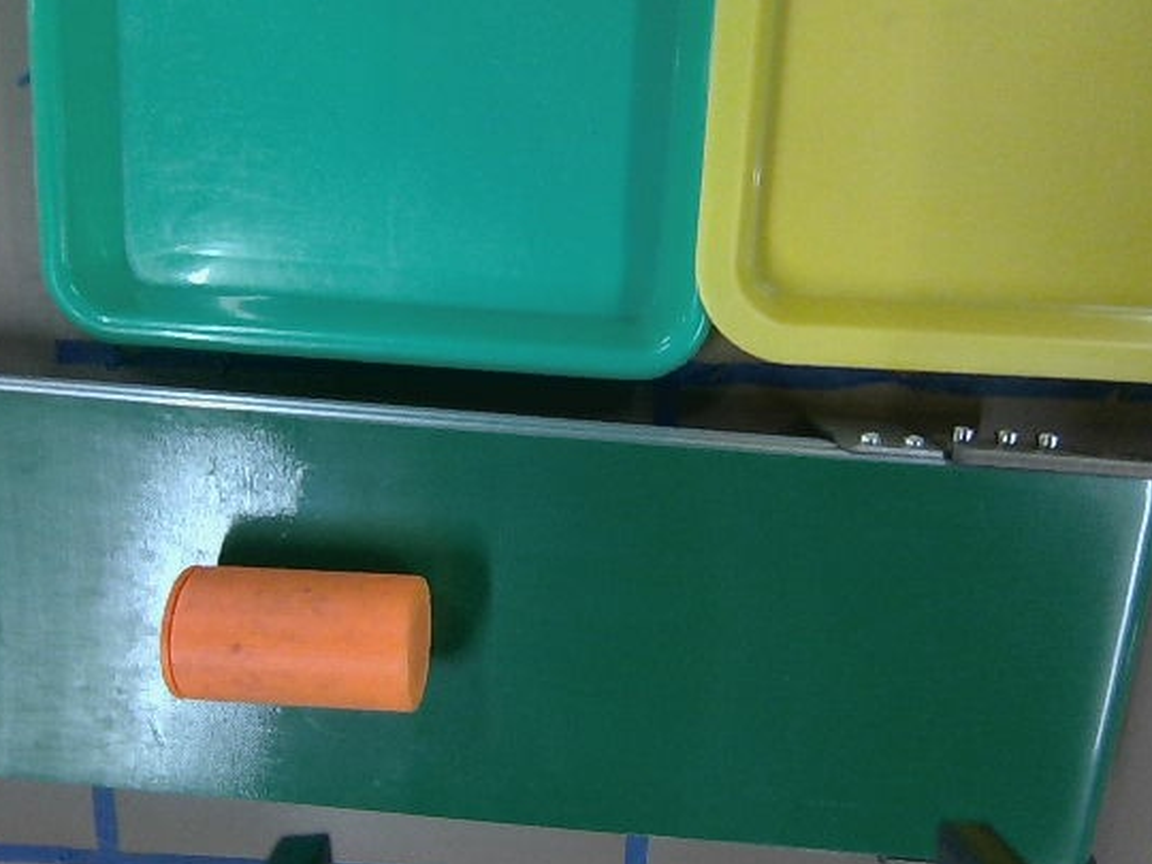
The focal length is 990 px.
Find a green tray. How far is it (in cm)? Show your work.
Pixel: (372, 171)
Edge pixels: (39, 179), (698, 179)
Size in the image = 698 - 39 = 659 px
Physical size: about 24.2 cm
Distance = focal length * physical size / size in the image = 990 * 24.2 / 659 = 36.4 cm
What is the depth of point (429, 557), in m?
0.35
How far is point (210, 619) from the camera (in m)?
0.33
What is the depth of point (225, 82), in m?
0.37
